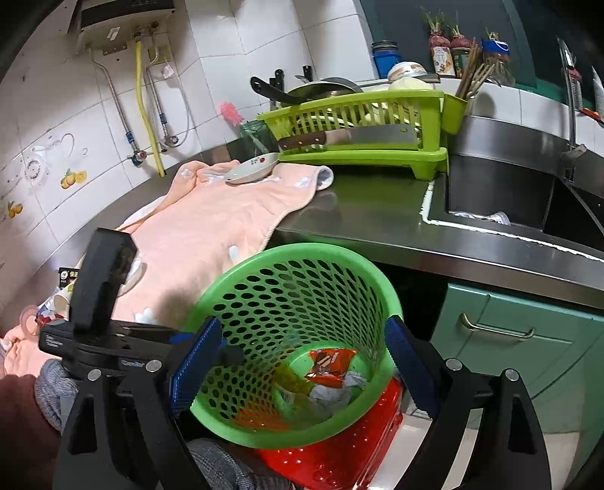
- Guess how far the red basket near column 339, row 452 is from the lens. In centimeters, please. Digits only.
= 29.0
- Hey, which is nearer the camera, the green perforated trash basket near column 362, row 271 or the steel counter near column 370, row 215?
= green perforated trash basket
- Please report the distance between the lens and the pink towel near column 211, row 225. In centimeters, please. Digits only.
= 41.3
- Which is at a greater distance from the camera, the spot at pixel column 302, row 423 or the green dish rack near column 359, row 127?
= green dish rack near column 359, row 127
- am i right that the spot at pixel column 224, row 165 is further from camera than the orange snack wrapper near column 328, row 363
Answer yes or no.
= Yes.
